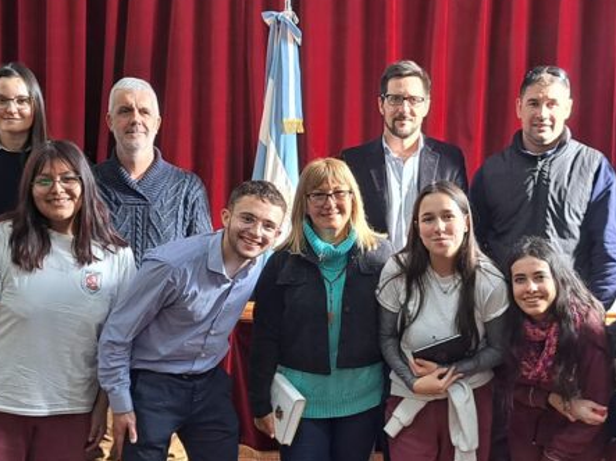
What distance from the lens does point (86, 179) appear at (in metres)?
2.54

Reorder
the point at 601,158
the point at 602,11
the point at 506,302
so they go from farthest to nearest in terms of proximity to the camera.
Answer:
the point at 602,11
the point at 601,158
the point at 506,302

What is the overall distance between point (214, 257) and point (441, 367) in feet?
2.03

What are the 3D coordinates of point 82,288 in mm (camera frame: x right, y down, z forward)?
(-544, 140, 2551)

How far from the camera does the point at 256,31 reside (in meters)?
4.35

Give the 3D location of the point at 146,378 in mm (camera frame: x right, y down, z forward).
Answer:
(-400, 368, 2611)

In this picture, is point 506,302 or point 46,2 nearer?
point 506,302

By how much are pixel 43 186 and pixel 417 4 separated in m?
2.31

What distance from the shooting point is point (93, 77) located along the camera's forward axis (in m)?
4.54

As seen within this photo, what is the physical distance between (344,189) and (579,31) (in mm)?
2107

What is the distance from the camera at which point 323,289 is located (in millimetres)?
2604

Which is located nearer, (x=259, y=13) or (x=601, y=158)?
(x=601, y=158)

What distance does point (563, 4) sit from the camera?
13.7ft

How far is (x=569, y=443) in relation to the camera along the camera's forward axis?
251cm

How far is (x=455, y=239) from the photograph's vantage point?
2.54 meters

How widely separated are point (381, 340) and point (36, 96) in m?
1.29

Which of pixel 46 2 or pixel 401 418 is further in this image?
pixel 46 2

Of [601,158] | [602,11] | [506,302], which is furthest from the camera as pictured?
[602,11]

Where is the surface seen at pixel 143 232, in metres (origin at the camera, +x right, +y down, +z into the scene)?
(-0.45, 0.01, 2.90)

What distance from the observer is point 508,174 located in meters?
3.05

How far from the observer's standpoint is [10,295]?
252 cm

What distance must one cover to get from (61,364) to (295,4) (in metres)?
2.27

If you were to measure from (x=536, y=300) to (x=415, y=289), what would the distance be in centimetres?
30
